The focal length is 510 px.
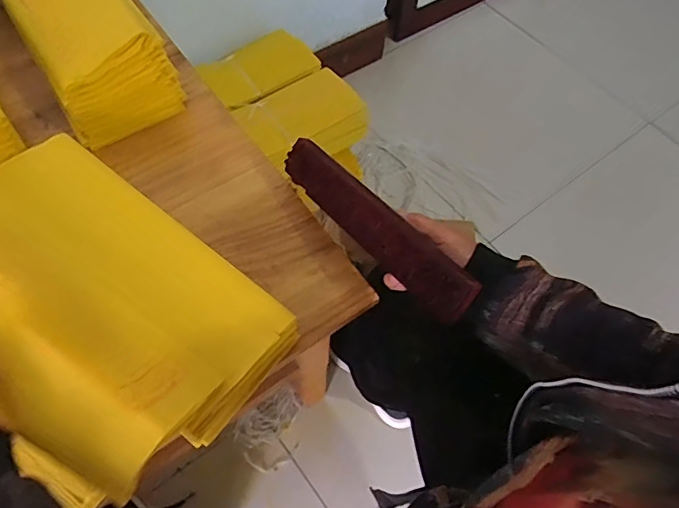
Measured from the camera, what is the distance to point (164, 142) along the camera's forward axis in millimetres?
608

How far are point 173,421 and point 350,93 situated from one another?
69.6 cm

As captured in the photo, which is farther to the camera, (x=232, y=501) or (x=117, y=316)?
(x=232, y=501)

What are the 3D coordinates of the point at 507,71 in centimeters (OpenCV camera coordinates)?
(53.4, -57.9, 160.7)

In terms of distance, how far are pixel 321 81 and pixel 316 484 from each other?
69.7cm

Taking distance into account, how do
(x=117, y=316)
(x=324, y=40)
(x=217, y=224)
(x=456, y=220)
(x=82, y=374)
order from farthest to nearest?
1. (x=324, y=40)
2. (x=456, y=220)
3. (x=217, y=224)
4. (x=117, y=316)
5. (x=82, y=374)

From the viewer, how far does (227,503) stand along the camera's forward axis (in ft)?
2.838

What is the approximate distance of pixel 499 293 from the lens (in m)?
0.460

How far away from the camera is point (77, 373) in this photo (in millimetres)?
347

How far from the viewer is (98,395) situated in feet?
1.122

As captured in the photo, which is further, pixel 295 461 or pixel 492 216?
pixel 492 216

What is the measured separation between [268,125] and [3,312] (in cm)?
57.4

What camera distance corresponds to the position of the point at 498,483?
35.4 cm

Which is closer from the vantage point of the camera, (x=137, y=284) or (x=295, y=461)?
(x=137, y=284)

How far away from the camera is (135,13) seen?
563 mm

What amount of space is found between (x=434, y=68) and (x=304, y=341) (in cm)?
122.2

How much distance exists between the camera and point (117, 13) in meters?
0.548

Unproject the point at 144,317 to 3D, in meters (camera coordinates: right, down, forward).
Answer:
(-0.155, 0.051, 0.404)

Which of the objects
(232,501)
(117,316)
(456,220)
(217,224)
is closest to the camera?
(117,316)

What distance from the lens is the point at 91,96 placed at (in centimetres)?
55.3

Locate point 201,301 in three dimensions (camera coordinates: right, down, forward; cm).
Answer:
(-11.7, 4.0, 42.6)

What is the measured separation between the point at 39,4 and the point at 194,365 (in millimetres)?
470

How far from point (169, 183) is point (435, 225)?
0.988 feet
